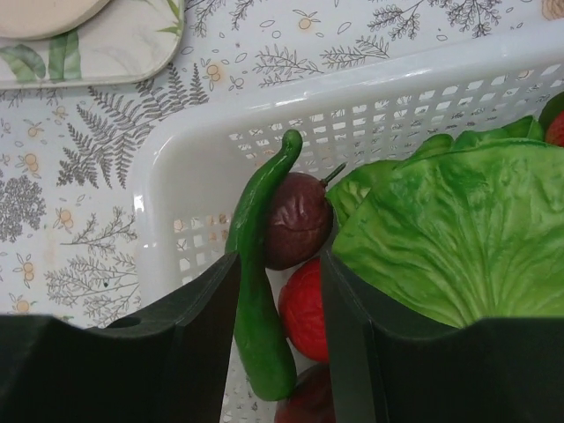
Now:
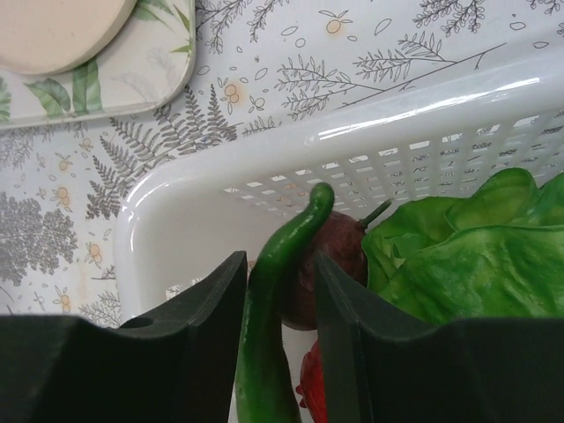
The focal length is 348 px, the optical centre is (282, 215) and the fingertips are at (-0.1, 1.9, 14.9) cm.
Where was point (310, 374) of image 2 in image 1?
[289, 299]
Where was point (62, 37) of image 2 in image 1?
[42, 5]
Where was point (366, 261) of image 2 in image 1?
[330, 207]
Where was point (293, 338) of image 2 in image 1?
[275, 276]
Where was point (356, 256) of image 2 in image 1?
[322, 205]
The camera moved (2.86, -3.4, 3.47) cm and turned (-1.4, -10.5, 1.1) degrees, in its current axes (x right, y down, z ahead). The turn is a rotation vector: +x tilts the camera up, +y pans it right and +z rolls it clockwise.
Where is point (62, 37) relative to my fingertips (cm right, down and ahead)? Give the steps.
Match in image 1: (42, 5)
Lens distortion: small
With the camera's turn undone = (42, 5) rotated by (1.4, 10.5, -1.1) degrees = (120, 19)
Shift in x = 120 − 62 = 58 px
Pixels from centre = 120 − 282 = -162 px
Depth = (focal length × move right − pixels from centre × move ahead) ÷ shift = (348 × 2.86 − (-162) × 3.47) ÷ 58 = (995.28 − (-562.14)) ÷ 58 = 1557.42 ÷ 58 = 26.9 cm
Right of the camera ≈ -17.3 cm
Down from the camera ≈ -14.0 cm
From the fingertips = (right, down, depth) − fingertips = (-17.3, -14.0, 26.9) − (-0.1, 1.9, 14.9) = (-17.2, -15.9, 12.0) cm
Would closing now pinch that exact spot? no
